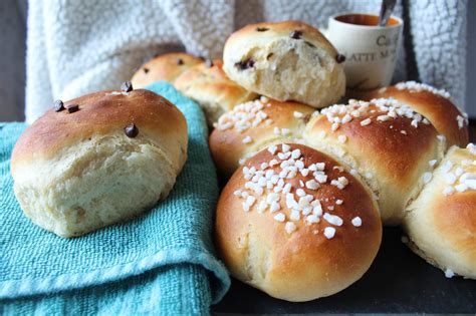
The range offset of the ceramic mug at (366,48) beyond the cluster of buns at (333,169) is 115 mm.
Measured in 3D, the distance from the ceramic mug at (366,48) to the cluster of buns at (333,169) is 148 mm.
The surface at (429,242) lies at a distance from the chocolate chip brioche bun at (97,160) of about 184 mm.
